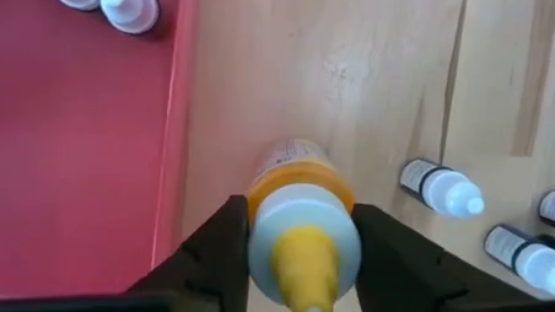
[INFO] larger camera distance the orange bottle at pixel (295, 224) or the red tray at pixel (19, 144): The red tray
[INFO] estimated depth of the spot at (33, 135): 17 centimetres
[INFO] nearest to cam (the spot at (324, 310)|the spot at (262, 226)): The spot at (324, 310)
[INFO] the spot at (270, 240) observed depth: 9 centimetres
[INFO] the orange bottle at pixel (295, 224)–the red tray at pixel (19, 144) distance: 15 centimetres
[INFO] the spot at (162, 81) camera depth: 17 centimetres
